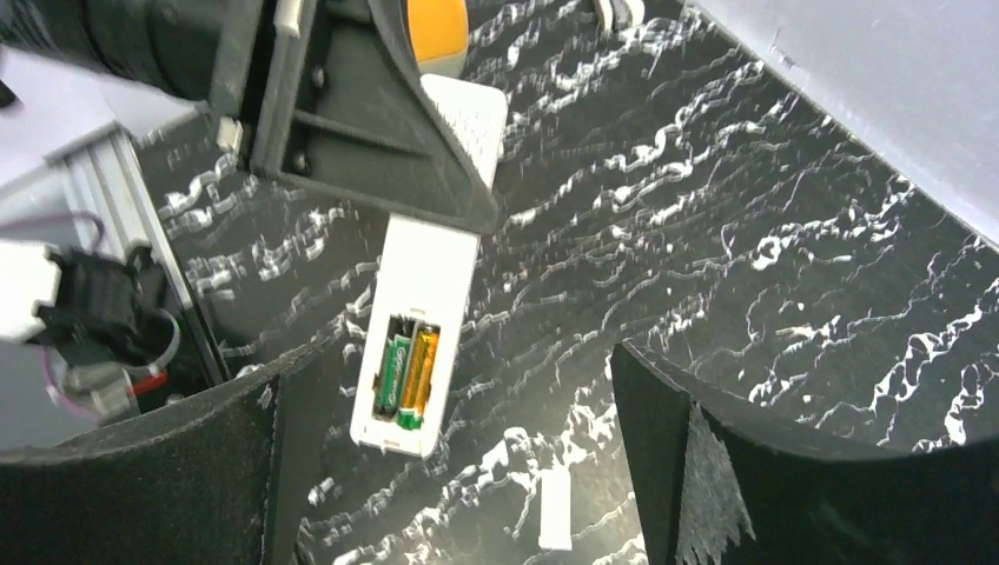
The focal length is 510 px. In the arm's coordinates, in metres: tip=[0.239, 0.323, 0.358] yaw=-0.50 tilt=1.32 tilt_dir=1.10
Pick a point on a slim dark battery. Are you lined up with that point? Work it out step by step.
Slim dark battery: pixel (390, 379)
Spot straight below the gripper: (524, 472)
Offset right in the picture: about -0.040 m
Offset up in the picture: about 0.006 m
Picture right, in the arm's axes = (cos(yaw), sin(yaw)) = (cos(-0.50), sin(-0.50)) = (0.878, -0.479)
Picture up, in the arm's axes = (-sin(yaw), cos(yaw)) = (0.479, 0.878)
Move = offset right * picture right + offset up * picture up = -0.040 * (0.878, -0.479) + 0.006 * (0.479, 0.878) = (-0.032, 0.024) m
Target = tip + move = (0.239, 0.323) + (-0.032, 0.024) = (0.207, 0.347) m
Length of the move = sqrt((-0.032)^2 + 0.024^2) = 0.040 m
Lined up (within 0.02 m)? 0.040 >= 0.02, so no
